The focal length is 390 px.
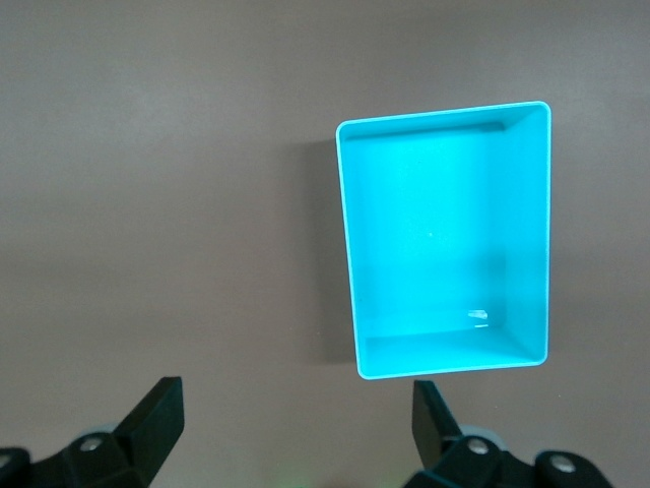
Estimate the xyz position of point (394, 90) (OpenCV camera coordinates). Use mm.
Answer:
(91, -209, 529)

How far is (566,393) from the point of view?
1.997 feet

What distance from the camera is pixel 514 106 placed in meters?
0.43

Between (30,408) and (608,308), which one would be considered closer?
(608,308)

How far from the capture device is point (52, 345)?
24.17 inches

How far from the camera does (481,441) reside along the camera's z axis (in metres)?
0.10

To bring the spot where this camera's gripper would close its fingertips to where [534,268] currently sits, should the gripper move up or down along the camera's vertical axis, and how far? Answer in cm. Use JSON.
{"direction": "up", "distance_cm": 3.0}

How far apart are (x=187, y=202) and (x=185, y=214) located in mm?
17

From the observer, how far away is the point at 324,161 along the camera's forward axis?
55.0cm

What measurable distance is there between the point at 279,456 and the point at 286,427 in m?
0.06

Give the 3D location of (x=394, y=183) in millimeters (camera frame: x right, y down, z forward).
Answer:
(94, -87, 552)

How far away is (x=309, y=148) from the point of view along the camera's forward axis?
547 millimetres

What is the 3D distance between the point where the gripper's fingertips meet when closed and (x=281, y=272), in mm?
423

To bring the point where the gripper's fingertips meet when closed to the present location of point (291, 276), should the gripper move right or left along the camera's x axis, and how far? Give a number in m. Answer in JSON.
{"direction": "left", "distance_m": 0.042}

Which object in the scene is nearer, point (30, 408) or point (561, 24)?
point (561, 24)

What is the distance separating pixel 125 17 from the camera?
51.9 centimetres

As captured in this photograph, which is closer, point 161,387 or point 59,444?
point 161,387

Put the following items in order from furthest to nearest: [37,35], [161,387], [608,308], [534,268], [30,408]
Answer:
1. [30,408]
2. [608,308]
3. [37,35]
4. [534,268]
5. [161,387]

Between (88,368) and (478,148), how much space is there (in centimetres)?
67.9

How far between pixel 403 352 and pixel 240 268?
0.27m

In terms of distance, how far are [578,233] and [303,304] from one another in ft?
1.35

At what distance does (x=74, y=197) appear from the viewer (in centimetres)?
56.8

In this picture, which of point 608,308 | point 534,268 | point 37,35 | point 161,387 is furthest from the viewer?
point 608,308

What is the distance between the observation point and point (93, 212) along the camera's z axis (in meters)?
0.57

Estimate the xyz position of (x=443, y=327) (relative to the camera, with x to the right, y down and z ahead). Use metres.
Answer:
(0.175, 0.124, 0.591)

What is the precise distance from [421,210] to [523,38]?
260 millimetres

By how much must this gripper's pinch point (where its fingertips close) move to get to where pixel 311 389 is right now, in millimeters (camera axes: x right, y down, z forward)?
(-15, 167, 454)
